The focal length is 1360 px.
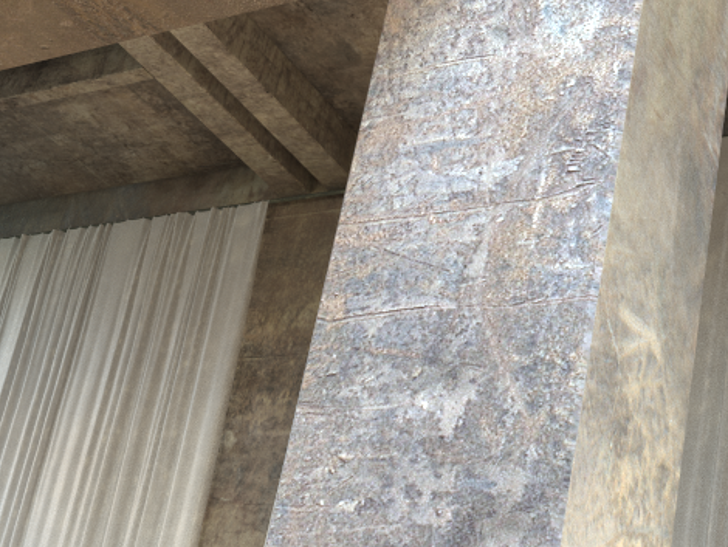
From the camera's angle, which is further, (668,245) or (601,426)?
(668,245)

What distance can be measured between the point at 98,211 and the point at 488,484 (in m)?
15.9

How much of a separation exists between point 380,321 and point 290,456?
37 centimetres

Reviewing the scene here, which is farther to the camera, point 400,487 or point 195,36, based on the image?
point 195,36

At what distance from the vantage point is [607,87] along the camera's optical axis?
314 centimetres

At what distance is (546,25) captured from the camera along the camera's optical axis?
334 cm

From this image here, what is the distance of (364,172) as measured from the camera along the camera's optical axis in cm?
342

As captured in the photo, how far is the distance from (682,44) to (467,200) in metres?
0.71

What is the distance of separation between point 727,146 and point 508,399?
11015 mm

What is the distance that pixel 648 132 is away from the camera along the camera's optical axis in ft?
10.5

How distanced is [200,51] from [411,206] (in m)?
11.2

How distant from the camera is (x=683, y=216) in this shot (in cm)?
338

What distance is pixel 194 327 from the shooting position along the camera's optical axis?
626 inches

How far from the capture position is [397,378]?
305cm

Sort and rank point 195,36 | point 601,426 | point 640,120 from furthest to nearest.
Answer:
point 195,36
point 640,120
point 601,426

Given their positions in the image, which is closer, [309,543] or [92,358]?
[309,543]

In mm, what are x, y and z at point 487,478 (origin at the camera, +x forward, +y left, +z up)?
(2799, -256, -424)

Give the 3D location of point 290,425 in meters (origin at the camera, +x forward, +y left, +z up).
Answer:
(14.67, 0.80, -1.64)

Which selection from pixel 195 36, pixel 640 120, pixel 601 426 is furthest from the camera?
pixel 195 36

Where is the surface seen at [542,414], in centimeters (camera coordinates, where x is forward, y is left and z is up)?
(280, -37, -29)

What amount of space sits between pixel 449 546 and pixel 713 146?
1.42 metres

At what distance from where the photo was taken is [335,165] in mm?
15553

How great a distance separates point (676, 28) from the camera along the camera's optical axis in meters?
3.41
